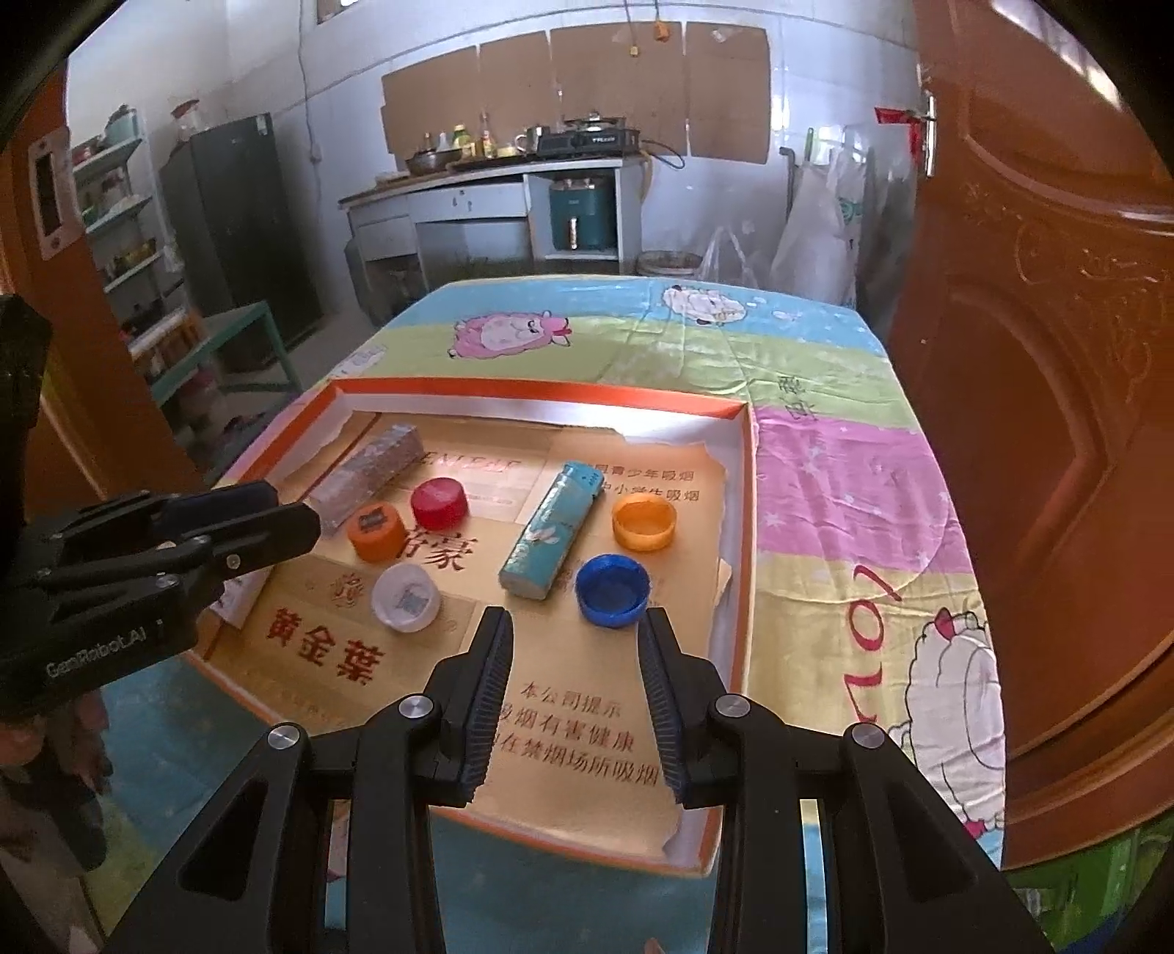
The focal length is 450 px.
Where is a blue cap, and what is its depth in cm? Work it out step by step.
Position in the image: (613, 588)
Edge pixels: (575, 591), (650, 591)
Span in pixels = 650 - 575 = 75 px
Physical span ≈ 3.1 cm
Depth = focal length · physical span / span in pixels = 450 · 3.1 / 75 = 18.6 cm
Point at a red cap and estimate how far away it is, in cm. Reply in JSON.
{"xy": [438, 501], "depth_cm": 22.5}
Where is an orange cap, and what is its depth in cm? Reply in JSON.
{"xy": [376, 534], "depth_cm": 21.0}
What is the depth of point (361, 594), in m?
0.202
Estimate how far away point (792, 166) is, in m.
1.301
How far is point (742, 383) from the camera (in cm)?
31.7
